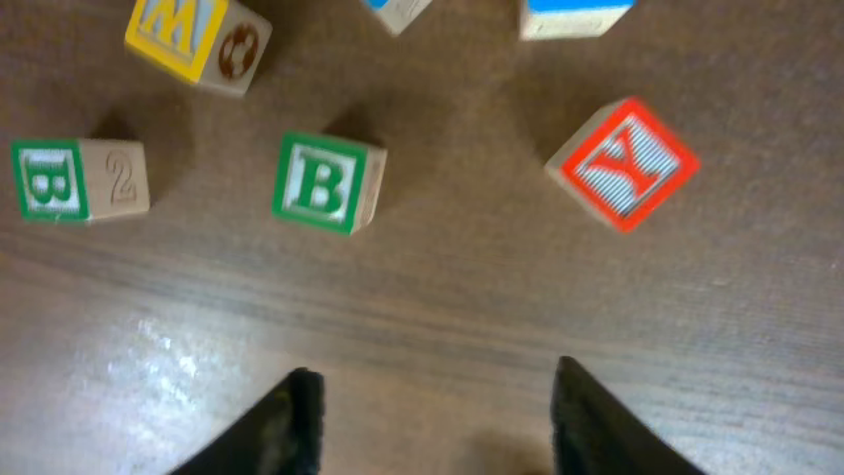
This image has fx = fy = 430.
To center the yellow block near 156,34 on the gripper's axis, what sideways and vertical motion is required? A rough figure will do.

9 cm to the left, 7 cm up

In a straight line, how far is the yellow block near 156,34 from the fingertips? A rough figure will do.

14 cm

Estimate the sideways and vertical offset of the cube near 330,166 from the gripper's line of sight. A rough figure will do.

3 cm to the left, 3 cm up

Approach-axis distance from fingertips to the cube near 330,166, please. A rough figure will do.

7 cm

